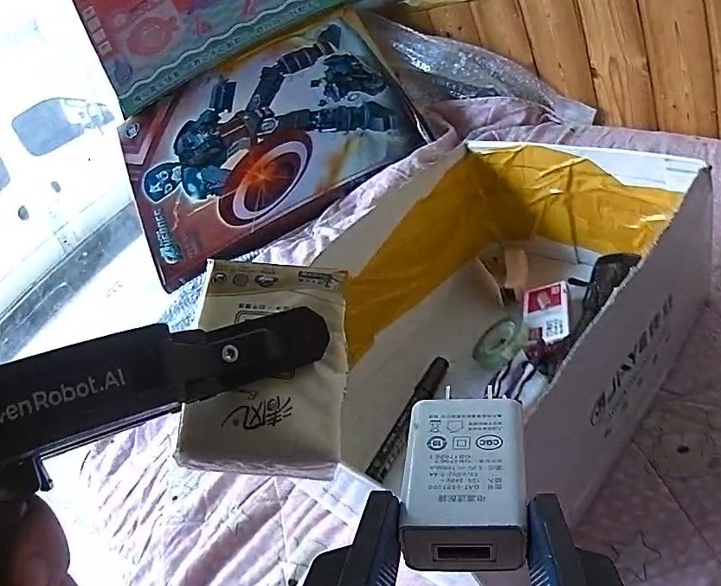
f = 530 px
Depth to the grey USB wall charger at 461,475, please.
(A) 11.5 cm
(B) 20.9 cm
A
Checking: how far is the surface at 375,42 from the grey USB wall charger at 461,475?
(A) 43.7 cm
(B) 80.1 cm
B
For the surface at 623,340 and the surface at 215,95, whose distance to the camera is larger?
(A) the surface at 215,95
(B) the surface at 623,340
A
